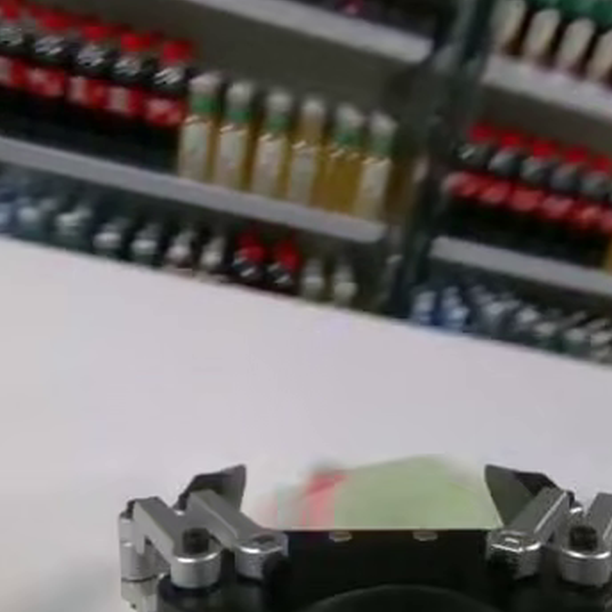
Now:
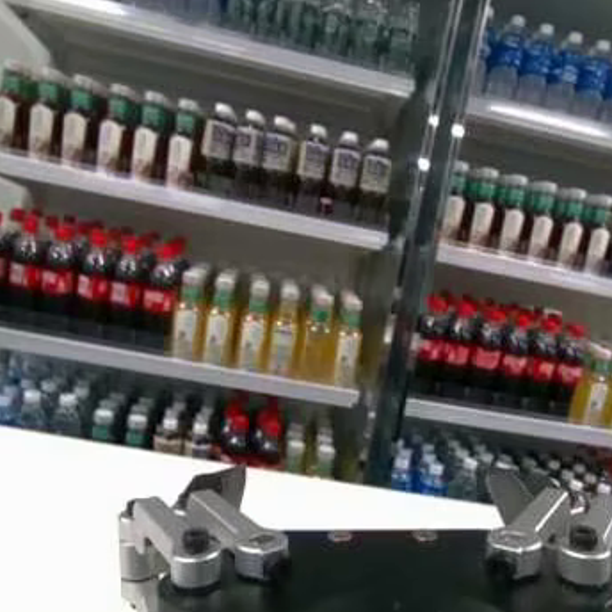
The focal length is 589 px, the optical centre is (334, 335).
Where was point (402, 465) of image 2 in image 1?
[424, 307]
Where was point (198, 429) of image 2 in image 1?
[210, 259]
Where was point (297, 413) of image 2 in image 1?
[316, 247]
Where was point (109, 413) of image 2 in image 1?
[113, 237]
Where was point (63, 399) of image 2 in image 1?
[63, 219]
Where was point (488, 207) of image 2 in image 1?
[547, 16]
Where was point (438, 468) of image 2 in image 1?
[461, 312]
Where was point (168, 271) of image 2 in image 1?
[173, 77]
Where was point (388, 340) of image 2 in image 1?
[421, 172]
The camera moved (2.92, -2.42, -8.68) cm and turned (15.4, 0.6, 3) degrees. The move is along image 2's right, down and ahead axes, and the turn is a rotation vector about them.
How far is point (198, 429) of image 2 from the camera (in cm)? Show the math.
Match in image 1: (210, 259)
Lens distortion: small
Without the rotation = (210, 259) rotated by (-15.4, -0.6, -3) degrees = (203, 425)
Parallax in x = 203 - 198 = 5 px, too small to triangulate
Depth by eye ≈ 131.8 cm
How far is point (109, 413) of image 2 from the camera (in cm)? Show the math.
Match in image 1: (113, 237)
Lens distortion: small
Without the rotation = (113, 237) rotated by (-15.4, -0.6, -3) degrees = (107, 408)
Parallax in y = 408 - 413 = -5 px, too small to triangulate
Depth by eye ≈ 129.9 cm
